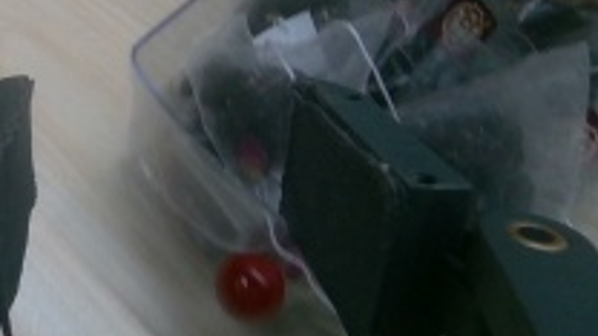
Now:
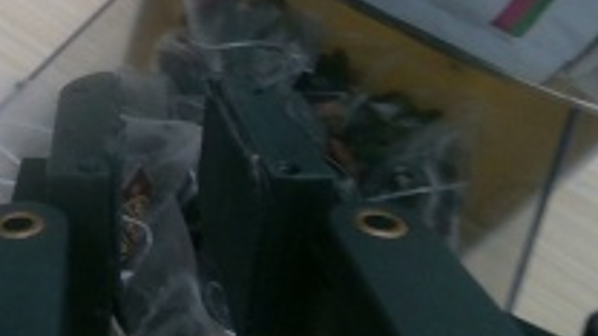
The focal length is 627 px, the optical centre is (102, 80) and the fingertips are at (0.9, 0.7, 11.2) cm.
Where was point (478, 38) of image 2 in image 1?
out of view
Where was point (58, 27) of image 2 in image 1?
out of view
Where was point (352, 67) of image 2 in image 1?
out of view
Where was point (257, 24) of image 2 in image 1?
out of view
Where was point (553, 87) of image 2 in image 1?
out of view
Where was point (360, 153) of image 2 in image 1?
[540, 39]
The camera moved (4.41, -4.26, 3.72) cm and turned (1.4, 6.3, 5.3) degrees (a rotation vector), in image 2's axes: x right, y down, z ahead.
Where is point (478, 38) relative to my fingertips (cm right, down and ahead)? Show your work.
Same point in image 1: out of view, so can't triangulate
Estimated depth ≈ 13.9 cm
Right of the camera = (x - centre x) · depth / focal length = (478 - 102) · 13.9 / 627 = 8.3 cm
Down from the camera = (y - centre y) · depth / focal length = (38 - 80) · 13.9 / 627 = -0.9 cm
From the fingertips = (right, down, depth) - fingertips = (8.3, -0.9, 13.9) - (0.9, 0.7, 11.2) = (7.4, -1.6, 2.7) cm
Between the fingers? no
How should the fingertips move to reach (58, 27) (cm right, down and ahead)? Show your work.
Same point in image 1: out of view, so can't triangulate
Estimated depth ≈ 28.5 cm
Right of the camera = (x - centre x) · depth / focal length = (58 - 102) · 28.5 / 627 = -2.0 cm
Down from the camera = (y - centre y) · depth / focal length = (27 - 80) · 28.5 / 627 = -2.4 cm
From the fingertips = (right, down, depth) - fingertips = (-2.0, -2.4, 28.5) - (0.9, 0.7, 11.2) = (-2.9, -3.1, 17.3) cm
Between the fingers? no
